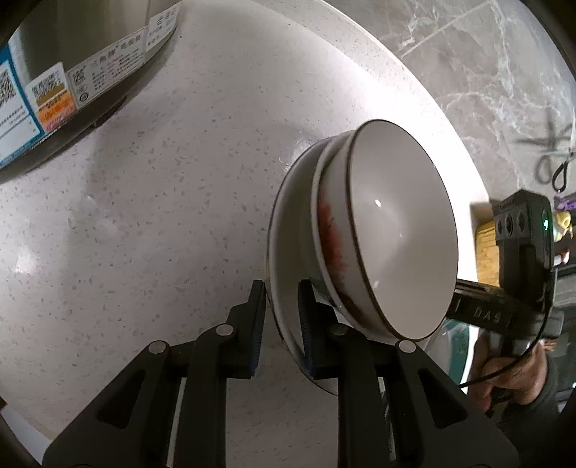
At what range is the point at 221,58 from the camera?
13.0cm

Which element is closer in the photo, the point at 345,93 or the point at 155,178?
the point at 155,178

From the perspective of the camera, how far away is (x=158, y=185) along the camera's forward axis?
0.312ft

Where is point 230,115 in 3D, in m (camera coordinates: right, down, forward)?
(-0.033, -0.073, 0.121)

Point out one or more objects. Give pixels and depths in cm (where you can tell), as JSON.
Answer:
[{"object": "speckled counter", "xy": [161, 197], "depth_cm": 9.5}, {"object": "white plate", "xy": [288, 229]}]

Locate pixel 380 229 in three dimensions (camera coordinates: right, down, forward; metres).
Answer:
(0.069, -0.003, 0.148)

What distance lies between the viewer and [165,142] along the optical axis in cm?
9.9

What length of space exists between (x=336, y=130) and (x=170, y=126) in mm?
134

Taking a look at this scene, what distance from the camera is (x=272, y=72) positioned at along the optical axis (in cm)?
15.3

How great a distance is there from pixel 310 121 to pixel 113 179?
0.469 ft

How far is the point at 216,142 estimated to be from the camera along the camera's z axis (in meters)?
0.113

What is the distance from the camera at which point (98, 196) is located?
0.255 ft

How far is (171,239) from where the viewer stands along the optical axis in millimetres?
93

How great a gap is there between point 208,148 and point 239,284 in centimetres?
7.4

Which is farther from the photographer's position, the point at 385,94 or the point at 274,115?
the point at 385,94

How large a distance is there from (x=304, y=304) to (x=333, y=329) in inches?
0.74

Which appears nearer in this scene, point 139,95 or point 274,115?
point 139,95

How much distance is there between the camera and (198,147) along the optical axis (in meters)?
0.107
